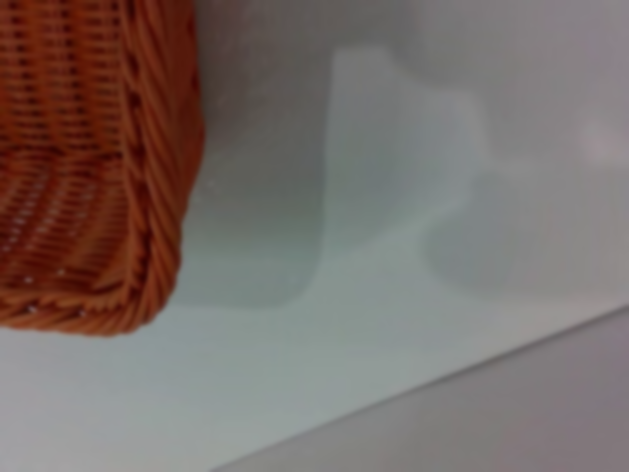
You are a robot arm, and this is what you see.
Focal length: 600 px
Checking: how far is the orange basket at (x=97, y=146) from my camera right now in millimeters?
280 mm

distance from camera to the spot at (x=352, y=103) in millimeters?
249 mm

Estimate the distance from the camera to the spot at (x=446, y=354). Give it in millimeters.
280 mm

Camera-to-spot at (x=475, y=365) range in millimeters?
282 mm

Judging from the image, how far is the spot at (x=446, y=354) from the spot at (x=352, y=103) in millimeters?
124 mm

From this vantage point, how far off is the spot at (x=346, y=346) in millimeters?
291 mm

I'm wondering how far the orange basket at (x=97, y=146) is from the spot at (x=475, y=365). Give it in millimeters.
204 mm

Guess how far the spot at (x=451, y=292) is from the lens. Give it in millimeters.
269 mm

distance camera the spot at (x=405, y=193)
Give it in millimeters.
257 mm

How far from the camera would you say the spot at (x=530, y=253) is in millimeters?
254 mm

